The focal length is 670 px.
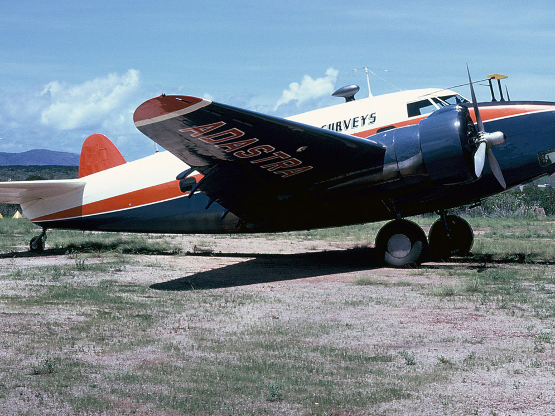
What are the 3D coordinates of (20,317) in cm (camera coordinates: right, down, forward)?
(-339, 144, 880)

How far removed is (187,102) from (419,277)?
5566mm

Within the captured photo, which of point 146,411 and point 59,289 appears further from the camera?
point 59,289

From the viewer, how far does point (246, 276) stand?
44.7 feet

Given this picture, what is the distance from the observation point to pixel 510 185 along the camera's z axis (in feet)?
46.8

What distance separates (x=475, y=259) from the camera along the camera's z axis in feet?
53.2

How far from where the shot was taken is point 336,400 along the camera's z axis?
18.4ft

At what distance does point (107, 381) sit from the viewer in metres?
6.02

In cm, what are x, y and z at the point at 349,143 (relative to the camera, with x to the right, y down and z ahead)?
(138, -125, 1287)

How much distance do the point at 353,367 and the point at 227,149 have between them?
23.3ft

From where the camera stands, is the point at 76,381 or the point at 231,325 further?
the point at 231,325

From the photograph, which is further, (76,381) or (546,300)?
(546,300)

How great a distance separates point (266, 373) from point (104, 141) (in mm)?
14239

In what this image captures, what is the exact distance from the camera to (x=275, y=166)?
13.5 metres

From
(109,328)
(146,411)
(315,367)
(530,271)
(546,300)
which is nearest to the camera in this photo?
(146,411)

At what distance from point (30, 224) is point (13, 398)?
27679mm

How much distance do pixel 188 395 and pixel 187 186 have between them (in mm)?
10709

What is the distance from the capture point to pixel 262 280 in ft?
43.0

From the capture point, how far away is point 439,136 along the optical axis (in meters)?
12.8

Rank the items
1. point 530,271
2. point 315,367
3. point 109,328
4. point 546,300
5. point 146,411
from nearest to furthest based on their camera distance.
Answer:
1. point 146,411
2. point 315,367
3. point 109,328
4. point 546,300
5. point 530,271

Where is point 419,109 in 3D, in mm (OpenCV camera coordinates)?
(3038, -2116, 14378)

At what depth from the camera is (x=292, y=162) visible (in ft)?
43.8

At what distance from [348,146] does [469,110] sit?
10.8 ft
